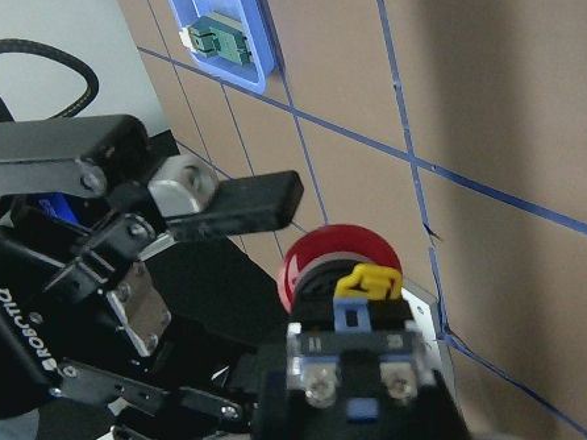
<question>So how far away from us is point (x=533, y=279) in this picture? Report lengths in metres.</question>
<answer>Maybe 0.533 m.</answer>
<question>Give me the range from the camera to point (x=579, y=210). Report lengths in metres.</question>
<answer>0.440 m, roughly.</answer>
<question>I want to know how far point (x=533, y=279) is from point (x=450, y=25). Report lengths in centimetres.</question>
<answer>It comes to 23.4 cm.</answer>
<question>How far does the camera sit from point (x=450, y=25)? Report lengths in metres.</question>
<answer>Roughly 0.457 m.</answer>
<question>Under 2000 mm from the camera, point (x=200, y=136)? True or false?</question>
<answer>true</answer>
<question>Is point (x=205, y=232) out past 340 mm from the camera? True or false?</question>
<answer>false</answer>
